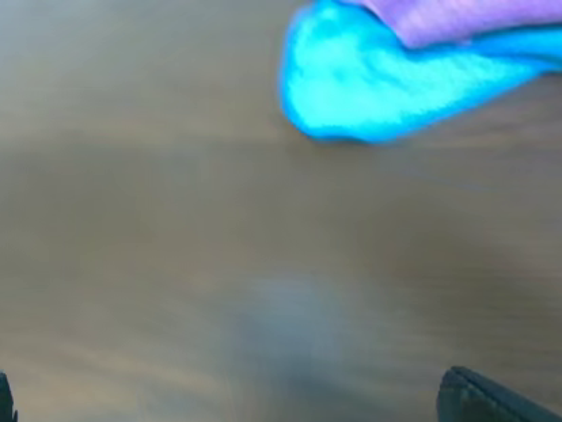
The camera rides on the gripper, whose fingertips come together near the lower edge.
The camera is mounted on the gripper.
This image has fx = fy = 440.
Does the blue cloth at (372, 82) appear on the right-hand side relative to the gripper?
Yes.
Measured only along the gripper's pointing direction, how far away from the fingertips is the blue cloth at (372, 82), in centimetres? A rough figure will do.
26
